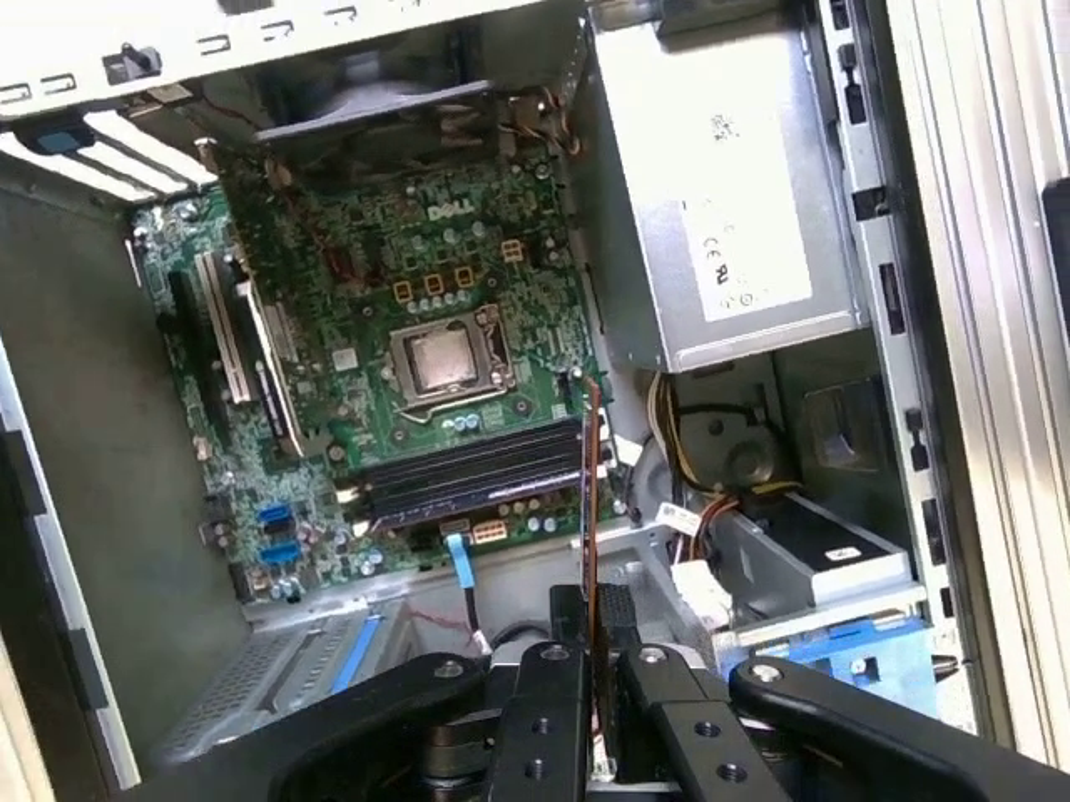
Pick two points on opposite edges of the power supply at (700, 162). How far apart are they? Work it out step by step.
Actual size: about 12.2 cm
Edge pixels: (671, 35), (744, 354)
Apparent size = sqrt((744 - 671)^2 + (354 - 35)^2) = 327 px
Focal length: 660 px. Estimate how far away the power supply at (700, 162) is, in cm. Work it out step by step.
Distance = focal length * actual size / apparent size = 660 * 12.2 / 327 = 24.6 cm
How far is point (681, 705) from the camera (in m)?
0.10
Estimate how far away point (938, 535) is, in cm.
25.5
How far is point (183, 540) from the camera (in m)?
0.36
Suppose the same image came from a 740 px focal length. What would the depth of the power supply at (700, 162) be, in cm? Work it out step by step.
Distance = focal length * actual size / apparent size = 740 * 12.2 / 327 = 27.6 cm
